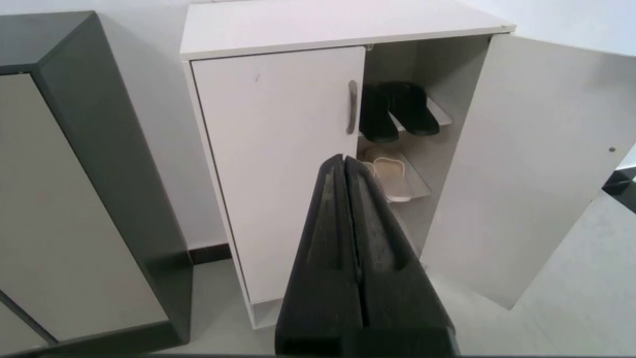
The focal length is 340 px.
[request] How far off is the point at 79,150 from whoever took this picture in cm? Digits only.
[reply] 45.2
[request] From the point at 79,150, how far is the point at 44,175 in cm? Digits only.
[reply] 6.2
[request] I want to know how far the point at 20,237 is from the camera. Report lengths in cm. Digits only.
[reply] 51.5
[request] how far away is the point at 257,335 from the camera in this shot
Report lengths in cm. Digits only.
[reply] 87.1
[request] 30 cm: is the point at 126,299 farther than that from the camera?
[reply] yes
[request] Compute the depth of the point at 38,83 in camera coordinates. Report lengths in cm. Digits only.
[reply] 39.0
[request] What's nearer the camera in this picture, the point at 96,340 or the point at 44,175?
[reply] point at 44,175
